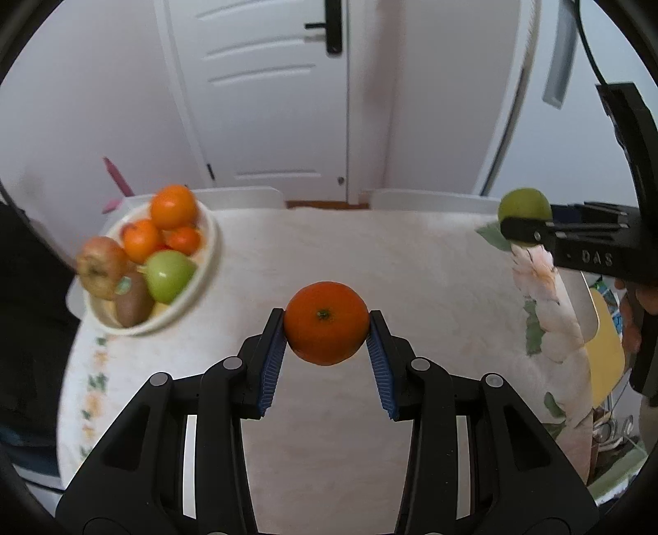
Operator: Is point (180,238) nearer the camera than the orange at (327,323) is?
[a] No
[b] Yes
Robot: a
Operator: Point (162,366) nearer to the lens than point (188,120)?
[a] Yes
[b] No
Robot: a
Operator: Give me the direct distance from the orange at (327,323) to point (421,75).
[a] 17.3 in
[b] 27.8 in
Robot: b
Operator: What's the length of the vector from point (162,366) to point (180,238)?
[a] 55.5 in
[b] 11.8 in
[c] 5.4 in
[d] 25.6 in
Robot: c
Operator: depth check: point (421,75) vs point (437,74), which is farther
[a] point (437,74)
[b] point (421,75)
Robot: b
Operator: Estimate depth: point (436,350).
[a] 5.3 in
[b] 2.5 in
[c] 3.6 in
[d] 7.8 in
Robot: d
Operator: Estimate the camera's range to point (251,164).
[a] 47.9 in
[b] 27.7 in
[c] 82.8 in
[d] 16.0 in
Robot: a
